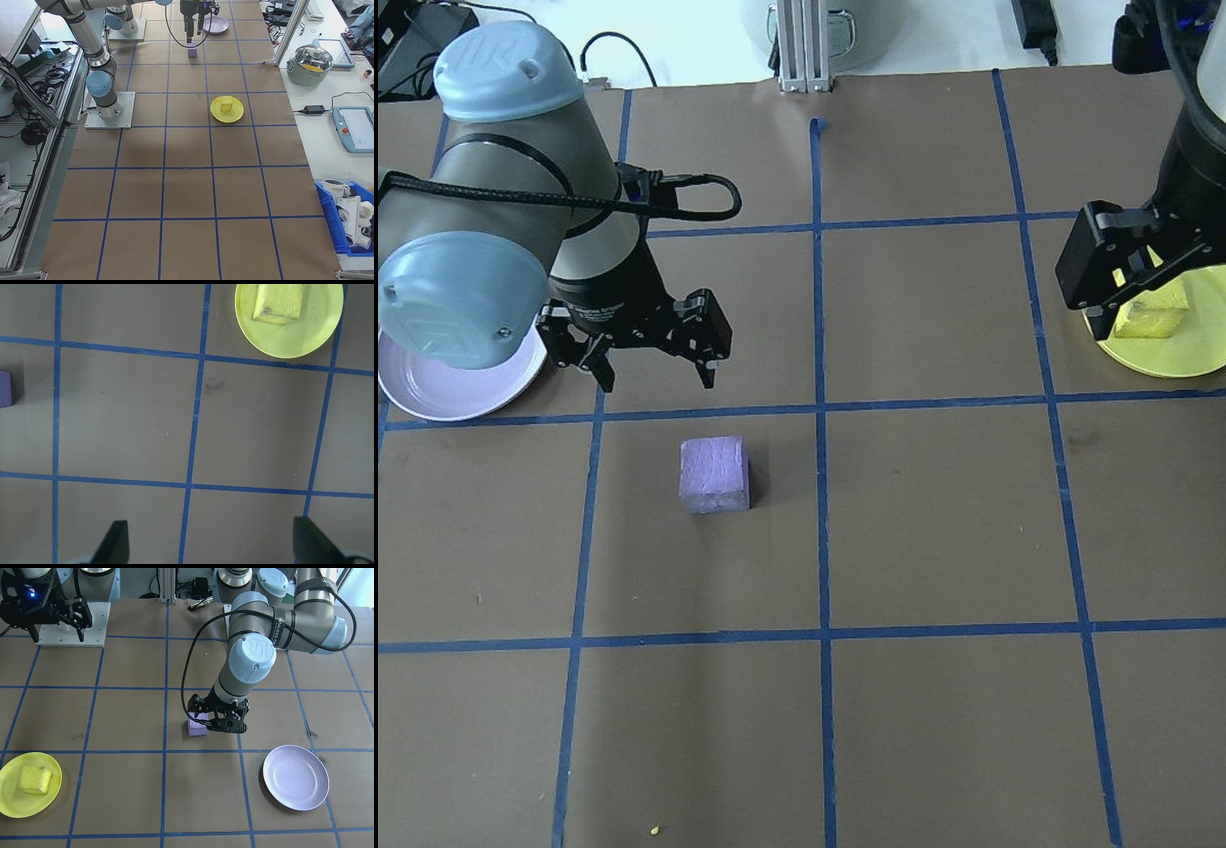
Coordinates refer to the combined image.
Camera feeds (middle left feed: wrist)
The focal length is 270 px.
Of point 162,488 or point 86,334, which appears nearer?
point 86,334

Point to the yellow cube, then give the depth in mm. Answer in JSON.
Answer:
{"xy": [280, 301], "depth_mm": 398}

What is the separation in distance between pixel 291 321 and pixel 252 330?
71mm

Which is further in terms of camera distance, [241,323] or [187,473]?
[187,473]

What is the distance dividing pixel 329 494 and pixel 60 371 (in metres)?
0.55

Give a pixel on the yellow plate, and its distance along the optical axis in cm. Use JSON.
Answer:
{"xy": [318, 325], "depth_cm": 46.7}

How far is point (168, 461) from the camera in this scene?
0.50 meters

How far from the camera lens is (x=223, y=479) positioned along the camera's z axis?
20.13 inches

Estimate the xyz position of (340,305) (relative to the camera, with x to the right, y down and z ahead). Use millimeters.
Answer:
(254, -198, 450)

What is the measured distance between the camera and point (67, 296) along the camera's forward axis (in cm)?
43.6

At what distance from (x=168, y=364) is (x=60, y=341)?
0.596 feet

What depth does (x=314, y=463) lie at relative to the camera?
51.8 centimetres

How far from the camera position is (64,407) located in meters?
0.47

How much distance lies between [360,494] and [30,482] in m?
0.63

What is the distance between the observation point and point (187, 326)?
0.46 m

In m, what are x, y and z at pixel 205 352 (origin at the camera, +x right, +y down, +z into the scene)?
(0.029, -0.124, 0.466)

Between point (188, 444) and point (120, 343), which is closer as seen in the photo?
point (120, 343)

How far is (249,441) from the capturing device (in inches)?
19.71

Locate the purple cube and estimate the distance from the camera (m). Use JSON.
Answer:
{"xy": [5, 389], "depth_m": 0.441}

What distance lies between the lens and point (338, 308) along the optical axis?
1.484 ft
